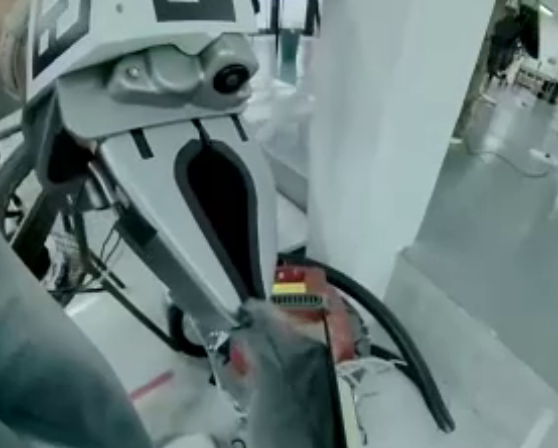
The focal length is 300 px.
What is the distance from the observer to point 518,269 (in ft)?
2.488

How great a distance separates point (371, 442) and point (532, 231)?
3.219ft

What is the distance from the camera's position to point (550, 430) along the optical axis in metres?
0.435

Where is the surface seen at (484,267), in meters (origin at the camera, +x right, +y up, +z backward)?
(0.601, -0.102, -0.766)

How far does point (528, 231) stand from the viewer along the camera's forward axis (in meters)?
0.923

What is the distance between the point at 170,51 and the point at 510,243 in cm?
110.8

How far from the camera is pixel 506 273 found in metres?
0.744

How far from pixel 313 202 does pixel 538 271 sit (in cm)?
75.5

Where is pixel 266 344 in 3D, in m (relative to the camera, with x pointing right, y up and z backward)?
(-0.007, -0.052, -0.129)

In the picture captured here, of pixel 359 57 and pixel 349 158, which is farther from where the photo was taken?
pixel 349 158

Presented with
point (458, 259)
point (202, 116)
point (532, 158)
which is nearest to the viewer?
point (202, 116)

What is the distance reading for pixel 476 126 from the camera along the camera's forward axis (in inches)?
74.15

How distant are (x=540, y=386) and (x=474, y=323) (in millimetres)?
231

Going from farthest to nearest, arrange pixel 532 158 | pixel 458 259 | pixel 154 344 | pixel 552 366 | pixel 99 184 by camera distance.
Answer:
pixel 532 158, pixel 154 344, pixel 458 259, pixel 552 366, pixel 99 184

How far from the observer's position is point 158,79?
0.133m

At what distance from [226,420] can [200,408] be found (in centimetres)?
8.8

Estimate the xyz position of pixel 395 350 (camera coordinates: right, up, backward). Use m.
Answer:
(0.366, -0.395, -0.862)

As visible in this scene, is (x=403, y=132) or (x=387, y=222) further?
(x=387, y=222)

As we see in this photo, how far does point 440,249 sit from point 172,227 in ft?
2.878

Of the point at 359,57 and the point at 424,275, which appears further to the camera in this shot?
the point at 424,275

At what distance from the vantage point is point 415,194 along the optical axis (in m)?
0.739

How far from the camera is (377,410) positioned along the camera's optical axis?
71.2 cm

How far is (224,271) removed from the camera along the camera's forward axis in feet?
0.469
